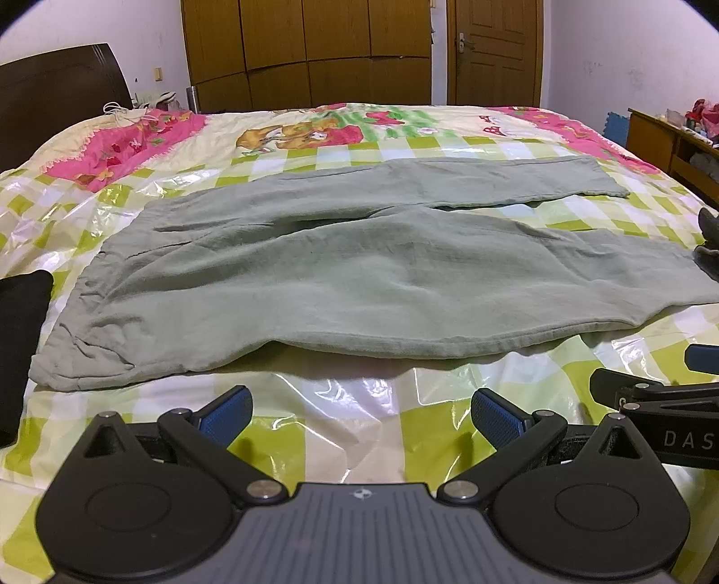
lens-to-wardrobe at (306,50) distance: 175.4 cm.
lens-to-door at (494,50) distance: 212.6 cm.
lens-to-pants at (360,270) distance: 28.2 cm.
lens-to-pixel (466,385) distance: 19.4 cm.
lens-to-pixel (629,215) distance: 36.5 cm.
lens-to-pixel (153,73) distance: 133.0 cm.
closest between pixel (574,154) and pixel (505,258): Pixel (505,258).
